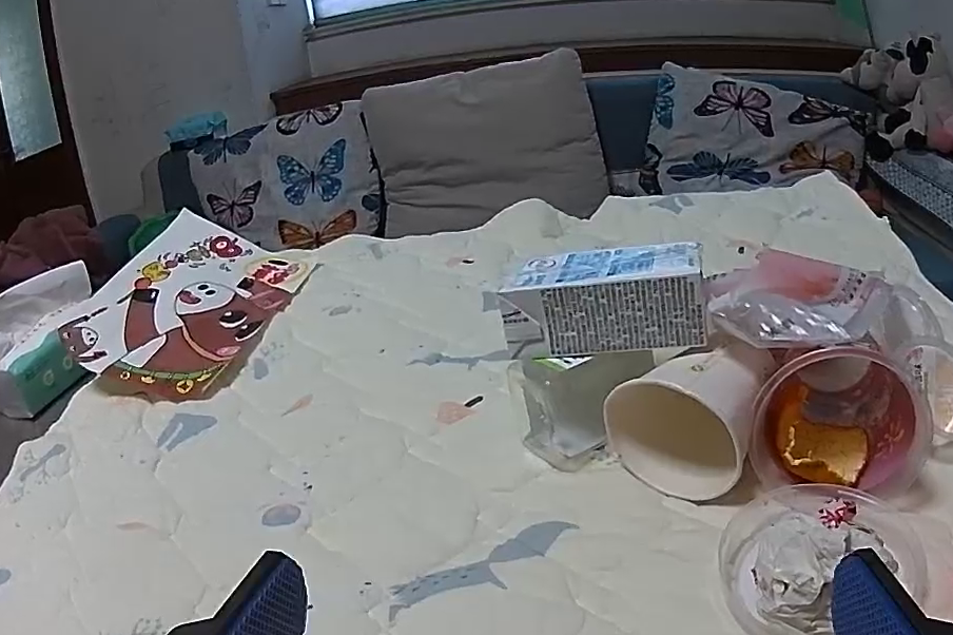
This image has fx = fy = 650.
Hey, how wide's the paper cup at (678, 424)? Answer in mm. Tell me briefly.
The paper cup at (678, 424): about 71 millimetres.
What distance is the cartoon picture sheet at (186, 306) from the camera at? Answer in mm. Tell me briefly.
The depth is 534 millimetres.
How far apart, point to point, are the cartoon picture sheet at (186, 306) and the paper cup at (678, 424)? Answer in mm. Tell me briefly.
It's about 472 millimetres.
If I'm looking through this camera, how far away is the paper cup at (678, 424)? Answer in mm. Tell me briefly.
Around 316 millimetres.
